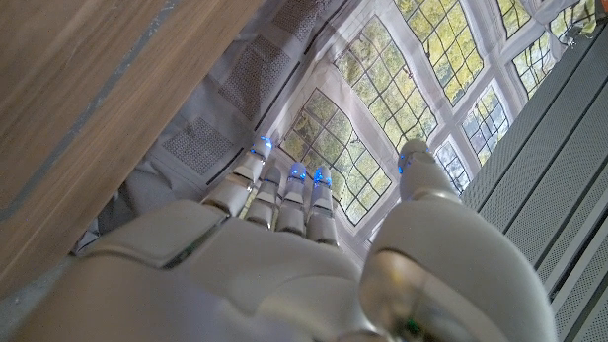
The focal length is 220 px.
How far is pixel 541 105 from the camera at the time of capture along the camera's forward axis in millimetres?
1299

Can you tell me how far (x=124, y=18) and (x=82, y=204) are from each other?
346 millimetres

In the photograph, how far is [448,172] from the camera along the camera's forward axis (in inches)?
27.71

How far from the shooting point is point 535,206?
44.88 inches

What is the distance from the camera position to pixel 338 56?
20.82 inches

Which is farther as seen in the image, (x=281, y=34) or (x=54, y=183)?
(x=281, y=34)

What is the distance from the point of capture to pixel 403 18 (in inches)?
22.29

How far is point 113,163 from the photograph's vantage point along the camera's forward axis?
41.0cm

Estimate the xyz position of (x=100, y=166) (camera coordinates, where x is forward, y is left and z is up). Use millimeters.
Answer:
(381, 340, 7)

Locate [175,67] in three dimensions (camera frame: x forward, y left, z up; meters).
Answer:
(0.384, 0.215, 0.160)

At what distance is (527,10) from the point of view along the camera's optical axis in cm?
69.1

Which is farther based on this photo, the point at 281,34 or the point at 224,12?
the point at 281,34

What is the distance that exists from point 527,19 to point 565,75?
3.328 feet

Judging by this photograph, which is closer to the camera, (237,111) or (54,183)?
(54,183)

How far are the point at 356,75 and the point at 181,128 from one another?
43.8cm

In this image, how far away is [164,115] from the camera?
47.4cm

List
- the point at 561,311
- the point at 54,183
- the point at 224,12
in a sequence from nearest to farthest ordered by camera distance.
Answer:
the point at 54,183, the point at 224,12, the point at 561,311

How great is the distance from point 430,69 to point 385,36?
0.171m

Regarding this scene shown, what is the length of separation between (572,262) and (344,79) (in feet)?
4.309

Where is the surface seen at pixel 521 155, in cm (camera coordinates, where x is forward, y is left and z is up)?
(132.2, -136.1, 9.0)

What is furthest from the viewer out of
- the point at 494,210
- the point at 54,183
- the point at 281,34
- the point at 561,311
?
the point at 494,210

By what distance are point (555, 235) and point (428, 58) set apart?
3.738 ft

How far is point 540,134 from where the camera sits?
1286 millimetres
